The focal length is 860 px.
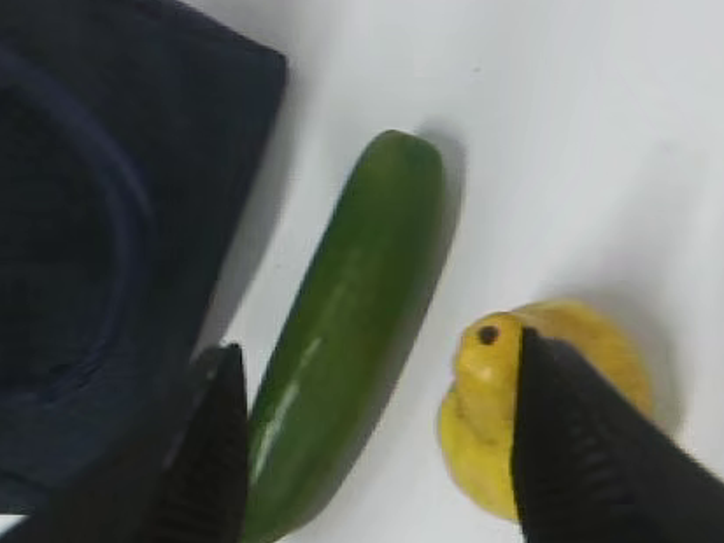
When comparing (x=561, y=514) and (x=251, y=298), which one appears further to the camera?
(x=251, y=298)

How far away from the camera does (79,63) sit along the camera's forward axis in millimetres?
315

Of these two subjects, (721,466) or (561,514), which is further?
(721,466)

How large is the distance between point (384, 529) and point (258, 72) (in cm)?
21.2

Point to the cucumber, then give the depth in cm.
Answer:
(353,331), 33.5 cm

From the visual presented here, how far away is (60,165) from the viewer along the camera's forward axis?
314mm

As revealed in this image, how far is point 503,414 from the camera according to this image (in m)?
0.251

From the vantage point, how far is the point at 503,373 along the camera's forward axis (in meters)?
0.242

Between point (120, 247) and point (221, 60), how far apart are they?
0.100m

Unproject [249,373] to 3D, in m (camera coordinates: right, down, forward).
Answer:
(-0.052, 0.047, 0.406)

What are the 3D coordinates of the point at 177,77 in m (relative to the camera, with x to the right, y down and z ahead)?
(-0.077, -0.081, 0.359)

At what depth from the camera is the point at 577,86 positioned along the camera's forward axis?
1.114ft

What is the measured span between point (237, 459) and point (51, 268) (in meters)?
0.234

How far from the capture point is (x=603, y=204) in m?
0.323

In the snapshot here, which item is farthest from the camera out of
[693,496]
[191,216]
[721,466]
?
[191,216]

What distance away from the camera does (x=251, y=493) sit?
1.128ft

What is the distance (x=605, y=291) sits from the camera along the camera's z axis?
0.316 metres

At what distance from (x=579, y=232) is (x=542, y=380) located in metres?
0.233
